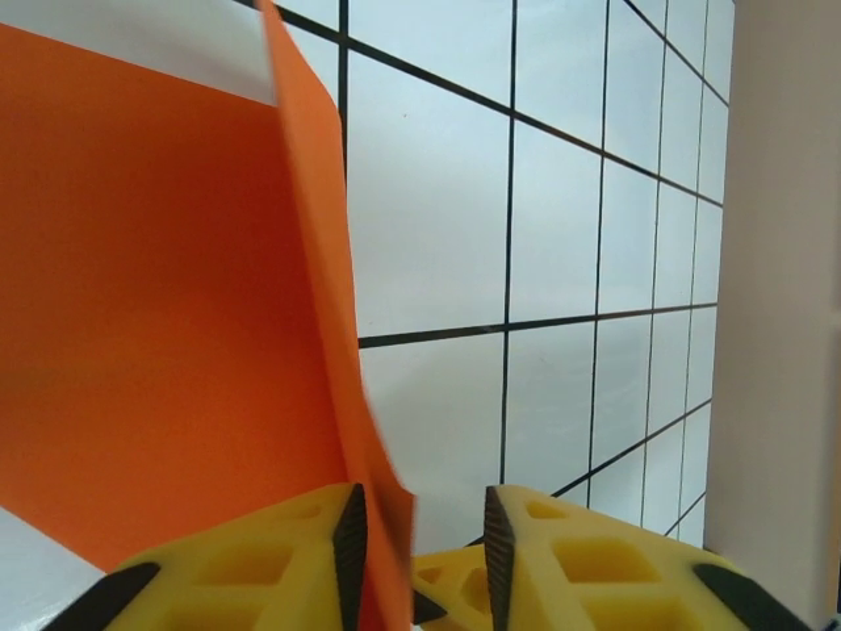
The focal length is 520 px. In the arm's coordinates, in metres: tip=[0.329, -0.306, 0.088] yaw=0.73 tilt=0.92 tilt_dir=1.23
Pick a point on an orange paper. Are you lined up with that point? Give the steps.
Orange paper: pixel (181, 381)
Where the gripper would land, going straight down: (215, 429)
Gap right in the picture: about -0.009 m
Gap up in the picture: about 0.015 m
Picture right, in the arm's axes = (cos(yaw), sin(yaw)) = (cos(0.73), sin(0.73)) = (0.745, 0.667)
Picture up, in the arm's axes = (-sin(yaw), cos(yaw)) = (-0.667, 0.745)
Move = gap right * picture right + gap up * picture up = -0.009 * (0.745, 0.667) + 0.015 * (-0.667, 0.745) = (-0.017, 0.005) m
New position = tip + move = (0.329, -0.306) + (-0.017, 0.005) = (0.312, -0.301) m
Distance to move = sqrt((-0.017)^2 + 0.005^2) = 0.018 m
Lined up (within 0.02 m)? 0.018 < 0.02, so yes
